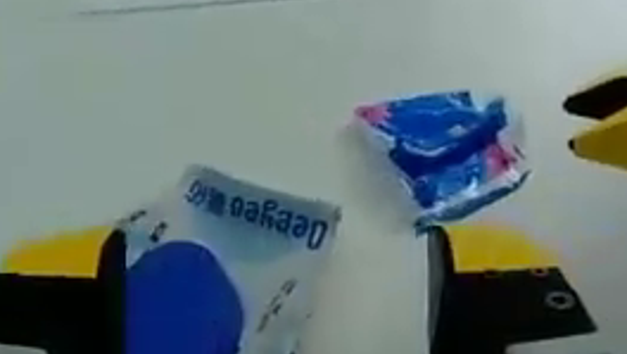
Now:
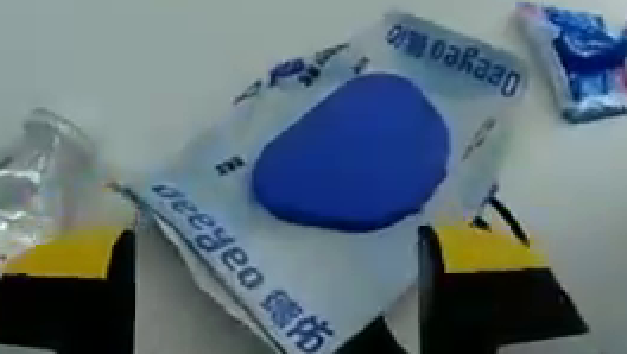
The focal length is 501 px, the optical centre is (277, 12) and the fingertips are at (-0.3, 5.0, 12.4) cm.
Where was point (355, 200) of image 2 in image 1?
out of view
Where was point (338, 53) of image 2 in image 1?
[139, 219]
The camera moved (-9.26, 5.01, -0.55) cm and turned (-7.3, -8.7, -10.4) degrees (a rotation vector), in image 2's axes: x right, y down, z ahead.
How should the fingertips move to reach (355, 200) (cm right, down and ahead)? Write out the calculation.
In image 1: out of view, so can't triangulate
Estimated depth ≈ 20.3 cm
Right of the camera ≈ 3.3 cm
Down from the camera ≈ 8.1 cm
Offset = (right, down, depth) − fingertips = (3.3, 8.1, 20.3) − (-0.3, 5.0, 12.4) = (3.6, 3.1, 7.9) cm
Between the fingers? no
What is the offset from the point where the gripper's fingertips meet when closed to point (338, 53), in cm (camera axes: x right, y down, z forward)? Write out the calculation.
In image 1: (139, 219)
Lens distortion: too large to triangulate
Estimated depth ≈ 28.9 cm
Right of the camera = (x − centre x) × depth / focal length = (338 − 277) × 28.9 / 501 = 3.5 cm
Down from the camera = (y − centre y) × depth / focal length = (53 − 12) × 28.9 / 501 = 2.4 cm
Offset = (right, down, depth) − fingertips = (3.5, 2.4, 28.9) − (-0.3, 5.0, 12.4) = (3.8, -2.6, 16.5) cm
Between the fingers? no
